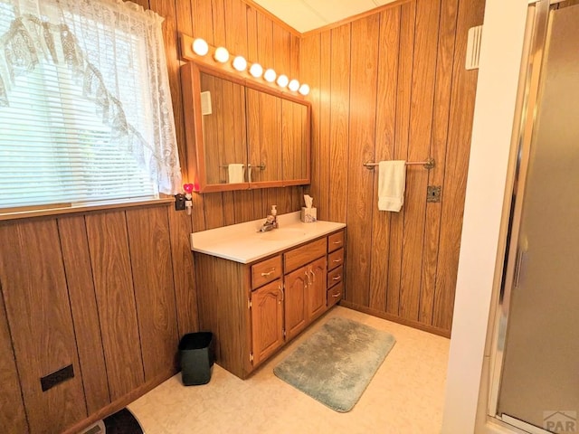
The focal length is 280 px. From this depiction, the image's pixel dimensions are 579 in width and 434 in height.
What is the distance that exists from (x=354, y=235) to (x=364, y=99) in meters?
1.20

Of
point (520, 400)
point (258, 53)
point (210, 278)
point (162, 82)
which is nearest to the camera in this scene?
point (520, 400)

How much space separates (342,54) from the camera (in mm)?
2482

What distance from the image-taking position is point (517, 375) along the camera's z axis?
50.4 inches

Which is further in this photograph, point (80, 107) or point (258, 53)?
point (258, 53)

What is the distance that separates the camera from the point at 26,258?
1.25 metres

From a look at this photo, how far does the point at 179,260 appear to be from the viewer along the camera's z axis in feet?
6.10

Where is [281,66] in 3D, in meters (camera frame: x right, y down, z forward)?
(-0.07, -1.35, 2.52)

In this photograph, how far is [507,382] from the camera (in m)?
1.30

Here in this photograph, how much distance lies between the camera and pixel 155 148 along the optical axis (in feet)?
5.23

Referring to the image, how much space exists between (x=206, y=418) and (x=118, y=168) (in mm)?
1463

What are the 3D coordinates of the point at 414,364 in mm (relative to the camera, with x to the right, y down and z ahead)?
(878, 1036, 1974)

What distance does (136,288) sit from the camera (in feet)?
5.41

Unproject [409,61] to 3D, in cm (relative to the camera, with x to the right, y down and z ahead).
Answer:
(93, -121, 219)

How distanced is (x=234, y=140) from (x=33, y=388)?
1746mm

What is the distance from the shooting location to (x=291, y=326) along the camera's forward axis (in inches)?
82.5

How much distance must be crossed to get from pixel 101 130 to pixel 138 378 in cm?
144

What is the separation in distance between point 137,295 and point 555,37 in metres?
2.27

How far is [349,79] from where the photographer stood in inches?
97.3

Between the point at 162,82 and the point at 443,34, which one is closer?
the point at 162,82

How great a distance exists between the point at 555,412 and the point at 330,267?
61.5 inches

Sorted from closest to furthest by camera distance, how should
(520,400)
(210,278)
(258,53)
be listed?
(520,400)
(210,278)
(258,53)
